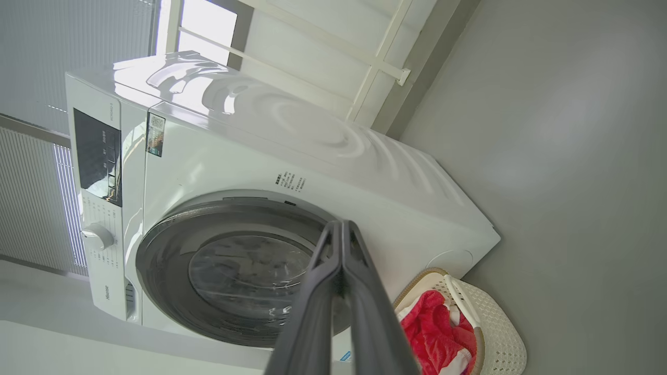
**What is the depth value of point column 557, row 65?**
About 542 millimetres

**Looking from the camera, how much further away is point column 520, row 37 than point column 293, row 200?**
About 249 millimetres

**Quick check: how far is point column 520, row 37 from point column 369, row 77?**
About 572 millimetres

